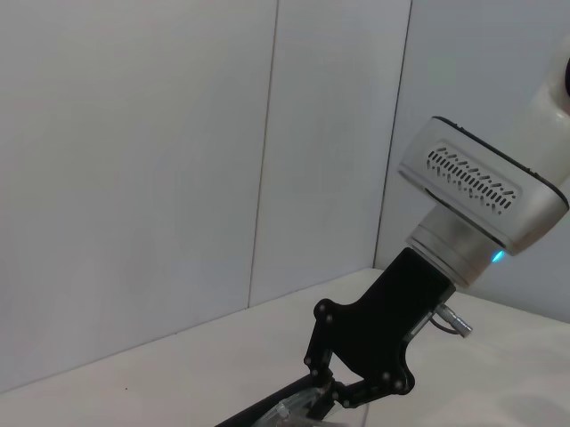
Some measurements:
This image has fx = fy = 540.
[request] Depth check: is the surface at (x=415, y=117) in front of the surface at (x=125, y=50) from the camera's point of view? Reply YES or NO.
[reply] NO
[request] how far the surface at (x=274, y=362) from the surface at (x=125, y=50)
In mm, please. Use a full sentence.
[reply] The vector from the surface at (x=274, y=362) to the surface at (x=125, y=50) has a length of 382 mm.
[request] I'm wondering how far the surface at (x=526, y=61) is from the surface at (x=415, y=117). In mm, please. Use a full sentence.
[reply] Measured in 3D, the distance from the surface at (x=415, y=117) to the surface at (x=526, y=61) is 199 mm.
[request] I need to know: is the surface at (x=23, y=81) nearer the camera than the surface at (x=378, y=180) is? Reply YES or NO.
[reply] YES
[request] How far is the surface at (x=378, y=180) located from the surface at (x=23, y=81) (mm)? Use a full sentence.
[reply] The Euclidean distance from the surface at (x=378, y=180) to the surface at (x=23, y=81) measures 679 mm.
